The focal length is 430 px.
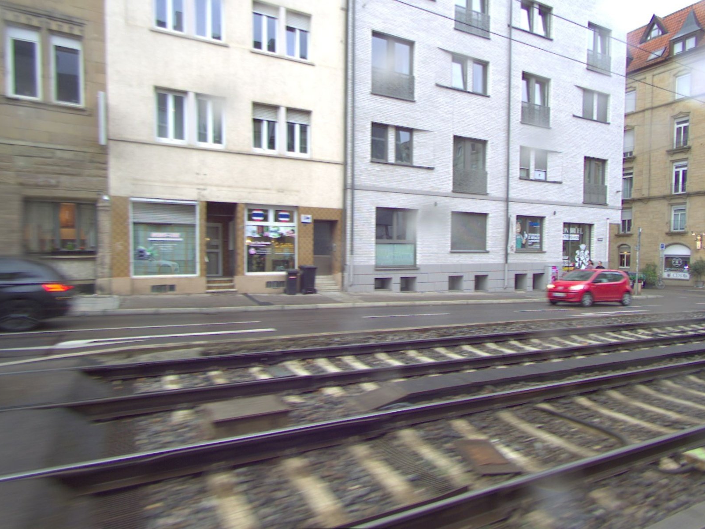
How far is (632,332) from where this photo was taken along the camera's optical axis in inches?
411

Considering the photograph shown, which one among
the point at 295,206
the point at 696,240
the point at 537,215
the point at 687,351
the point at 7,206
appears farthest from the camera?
the point at 696,240

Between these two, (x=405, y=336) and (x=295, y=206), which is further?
(x=295, y=206)

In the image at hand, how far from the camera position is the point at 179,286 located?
1471 cm

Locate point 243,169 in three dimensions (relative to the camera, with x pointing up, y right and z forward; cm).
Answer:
(332, -396, 1568)

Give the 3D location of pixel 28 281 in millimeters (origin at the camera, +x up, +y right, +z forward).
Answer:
(-331, -6458, 8557)

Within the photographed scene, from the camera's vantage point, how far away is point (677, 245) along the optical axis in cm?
3678

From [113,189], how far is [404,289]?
11613mm

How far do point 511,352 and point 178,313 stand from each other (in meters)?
8.87

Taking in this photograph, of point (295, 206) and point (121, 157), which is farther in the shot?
point (295, 206)

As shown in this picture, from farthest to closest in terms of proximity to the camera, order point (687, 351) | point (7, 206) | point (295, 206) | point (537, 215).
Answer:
1. point (537, 215)
2. point (295, 206)
3. point (7, 206)
4. point (687, 351)

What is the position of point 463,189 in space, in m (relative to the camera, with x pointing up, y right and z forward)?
(3.38, 5.22, 20.48)

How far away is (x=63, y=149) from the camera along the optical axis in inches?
514

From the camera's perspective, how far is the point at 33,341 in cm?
728

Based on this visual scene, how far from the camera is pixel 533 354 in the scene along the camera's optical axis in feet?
24.4

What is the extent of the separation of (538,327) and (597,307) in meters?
6.51

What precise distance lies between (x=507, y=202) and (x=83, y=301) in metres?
19.0

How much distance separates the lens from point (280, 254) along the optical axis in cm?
1700

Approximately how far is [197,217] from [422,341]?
395 inches

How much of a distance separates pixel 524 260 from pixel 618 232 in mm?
24342

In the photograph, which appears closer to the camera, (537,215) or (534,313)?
(534,313)

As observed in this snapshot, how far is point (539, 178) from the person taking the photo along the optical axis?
22.9 meters

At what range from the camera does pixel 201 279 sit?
15064mm
